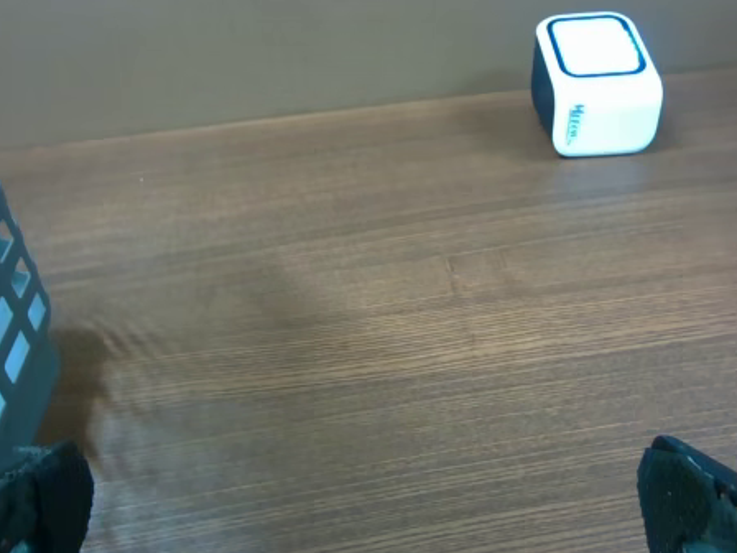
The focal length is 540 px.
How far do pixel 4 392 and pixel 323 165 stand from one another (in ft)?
1.04

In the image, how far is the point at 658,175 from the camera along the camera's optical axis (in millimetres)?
437

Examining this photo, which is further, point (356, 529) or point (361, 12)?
point (361, 12)

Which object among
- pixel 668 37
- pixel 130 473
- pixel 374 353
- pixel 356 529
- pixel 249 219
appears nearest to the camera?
pixel 356 529

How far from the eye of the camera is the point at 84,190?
0.49 metres

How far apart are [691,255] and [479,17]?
32.9cm

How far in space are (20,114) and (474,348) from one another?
0.54 m

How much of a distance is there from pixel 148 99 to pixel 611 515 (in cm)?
55.7

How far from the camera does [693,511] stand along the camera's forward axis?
7.7cm

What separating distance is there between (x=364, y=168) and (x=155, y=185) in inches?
7.54

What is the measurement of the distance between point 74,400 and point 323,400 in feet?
0.47

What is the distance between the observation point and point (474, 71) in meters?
0.58

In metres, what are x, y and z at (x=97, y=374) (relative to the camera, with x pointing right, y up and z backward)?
(-0.160, -0.058, -0.313)

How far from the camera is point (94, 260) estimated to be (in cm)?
40.2

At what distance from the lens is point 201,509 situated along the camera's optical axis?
0.801ft

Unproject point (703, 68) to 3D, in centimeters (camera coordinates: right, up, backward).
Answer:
(37.8, 23.5, -59.9)

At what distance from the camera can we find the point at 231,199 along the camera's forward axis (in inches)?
17.96

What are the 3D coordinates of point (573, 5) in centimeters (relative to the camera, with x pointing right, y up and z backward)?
(21.0, 27.8, -54.5)

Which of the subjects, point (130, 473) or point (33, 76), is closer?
point (130, 473)

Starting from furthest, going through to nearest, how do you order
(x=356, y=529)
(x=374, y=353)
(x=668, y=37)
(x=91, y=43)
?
(x=668, y=37) > (x=91, y=43) > (x=374, y=353) > (x=356, y=529)

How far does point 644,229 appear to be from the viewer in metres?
0.38

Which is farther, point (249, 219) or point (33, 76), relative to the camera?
point (33, 76)

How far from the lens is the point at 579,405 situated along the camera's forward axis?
273mm
